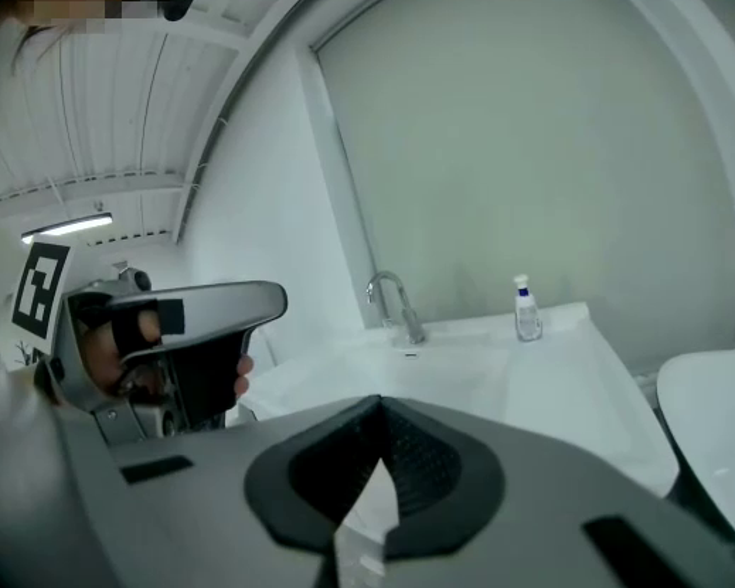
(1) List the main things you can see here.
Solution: Gripper jaws, faucet, washbasin, pump bottle, hand, black-and-white marker, ceiling light
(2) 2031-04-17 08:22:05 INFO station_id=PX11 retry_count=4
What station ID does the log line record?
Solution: The log line records station ID PX11.
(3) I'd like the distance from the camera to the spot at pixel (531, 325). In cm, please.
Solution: 42 centimeters
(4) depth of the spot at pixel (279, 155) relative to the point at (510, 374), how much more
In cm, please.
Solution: 64 centimeters
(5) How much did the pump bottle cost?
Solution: Can't tell from the photo.
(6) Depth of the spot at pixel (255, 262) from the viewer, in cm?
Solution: 140 centimeters
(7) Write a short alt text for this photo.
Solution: Gripper view of a bathroom washbasin
